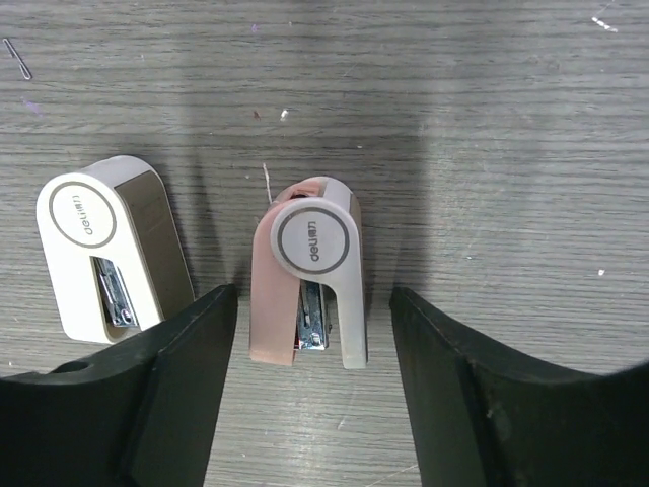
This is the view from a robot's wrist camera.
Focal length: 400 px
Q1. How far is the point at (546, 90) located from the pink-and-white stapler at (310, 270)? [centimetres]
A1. About 9.0 centimetres apart.

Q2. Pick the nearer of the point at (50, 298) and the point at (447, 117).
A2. The point at (447, 117) is closest.

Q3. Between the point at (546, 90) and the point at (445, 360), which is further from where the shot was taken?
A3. Probably the point at (546, 90).

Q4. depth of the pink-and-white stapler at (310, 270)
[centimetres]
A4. About 11.9 centimetres from the camera.

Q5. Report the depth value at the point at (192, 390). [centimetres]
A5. Somewhere near 10.1 centimetres.

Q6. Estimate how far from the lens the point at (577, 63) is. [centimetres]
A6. 11.7 centimetres from the camera.

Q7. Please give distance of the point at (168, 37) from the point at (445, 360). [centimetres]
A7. 12.1 centimetres

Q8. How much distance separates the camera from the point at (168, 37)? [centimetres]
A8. Close to 12.0 centimetres.

